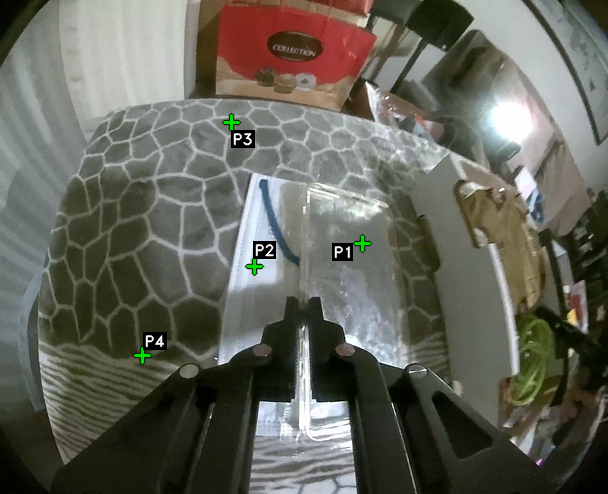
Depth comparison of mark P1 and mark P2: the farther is mark P1.
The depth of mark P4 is 104 millimeters.
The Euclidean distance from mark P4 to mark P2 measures 92 millimeters.
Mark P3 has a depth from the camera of 187 millimeters.
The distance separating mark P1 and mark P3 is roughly 157 millimeters.
